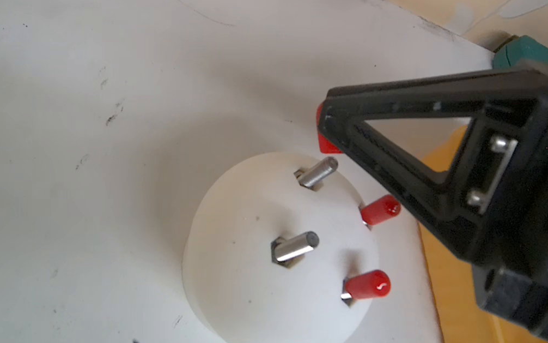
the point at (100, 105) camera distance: 27 cm.
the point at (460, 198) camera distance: 15 cm.
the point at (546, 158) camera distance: 13 cm.
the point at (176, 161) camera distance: 28 cm.
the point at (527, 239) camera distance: 14 cm.
